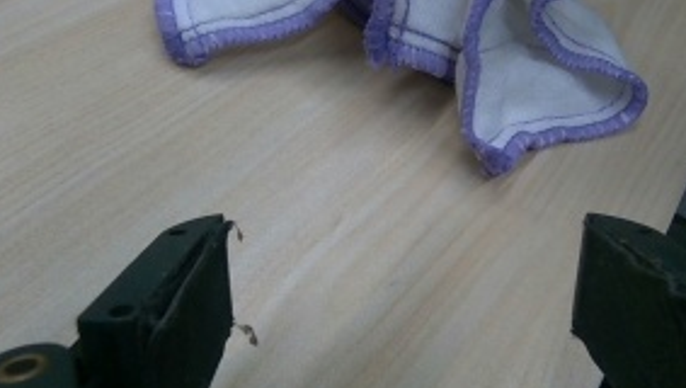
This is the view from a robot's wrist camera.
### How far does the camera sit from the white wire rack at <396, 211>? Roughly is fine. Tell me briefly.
I can't spot any white wire rack.

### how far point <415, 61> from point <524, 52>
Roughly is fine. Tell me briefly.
The straight-line distance between point <415, 61> and point <524, 52> is 0.06 meters.

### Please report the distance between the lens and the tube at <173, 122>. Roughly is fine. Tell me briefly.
I can't tell, because I don't see any tube.

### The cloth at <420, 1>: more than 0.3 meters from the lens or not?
No.

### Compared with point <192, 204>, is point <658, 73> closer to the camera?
No.

